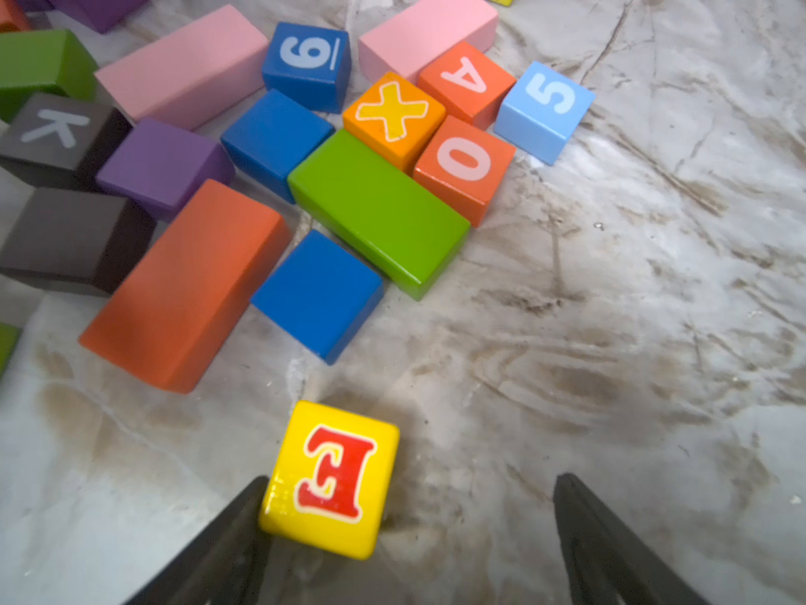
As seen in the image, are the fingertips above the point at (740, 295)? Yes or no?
No.
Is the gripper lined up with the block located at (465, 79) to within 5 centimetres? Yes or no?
No.
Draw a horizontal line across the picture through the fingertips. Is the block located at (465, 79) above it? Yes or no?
Yes.
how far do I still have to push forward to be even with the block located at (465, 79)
9.9 centimetres.
